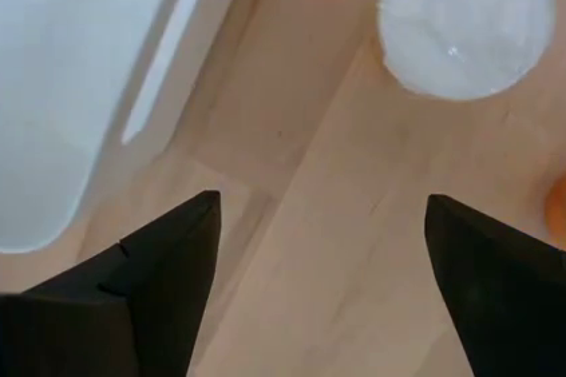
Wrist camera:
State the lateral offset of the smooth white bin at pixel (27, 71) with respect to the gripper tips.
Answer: Left: 12.6 cm.
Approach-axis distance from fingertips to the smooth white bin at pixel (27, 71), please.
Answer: 9.5 cm.
